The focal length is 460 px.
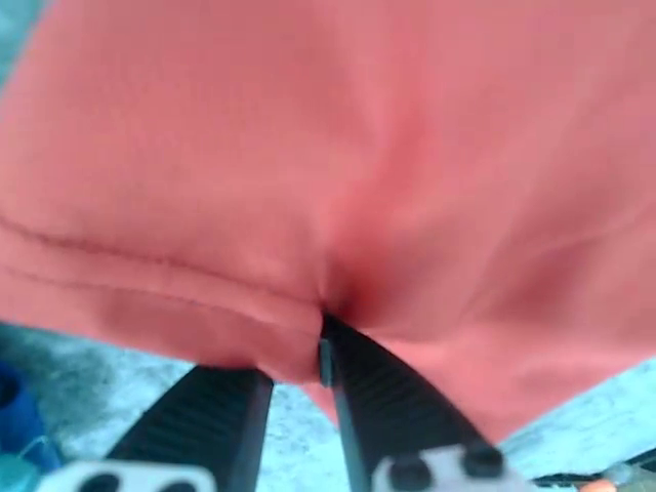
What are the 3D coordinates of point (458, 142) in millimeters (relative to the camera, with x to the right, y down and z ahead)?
(26, -20, 91)

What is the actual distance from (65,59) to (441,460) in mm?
86

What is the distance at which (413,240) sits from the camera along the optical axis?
103 mm

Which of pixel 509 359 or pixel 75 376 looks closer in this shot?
pixel 75 376

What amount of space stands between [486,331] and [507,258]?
2.7cm

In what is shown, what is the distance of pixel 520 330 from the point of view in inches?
5.35

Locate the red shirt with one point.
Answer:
(339, 174)

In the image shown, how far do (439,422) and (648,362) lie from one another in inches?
4.94

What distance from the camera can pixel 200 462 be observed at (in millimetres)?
79

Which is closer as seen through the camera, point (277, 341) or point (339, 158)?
point (339, 158)

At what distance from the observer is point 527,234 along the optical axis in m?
0.115

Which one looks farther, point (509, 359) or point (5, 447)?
point (509, 359)

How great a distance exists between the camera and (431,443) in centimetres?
8.2

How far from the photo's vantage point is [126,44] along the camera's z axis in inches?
2.67

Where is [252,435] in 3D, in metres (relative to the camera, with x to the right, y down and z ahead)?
(-0.015, 0.037, 0.092)

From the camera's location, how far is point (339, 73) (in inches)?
3.05

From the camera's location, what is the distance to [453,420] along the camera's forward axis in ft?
0.287

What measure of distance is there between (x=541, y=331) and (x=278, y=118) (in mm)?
103
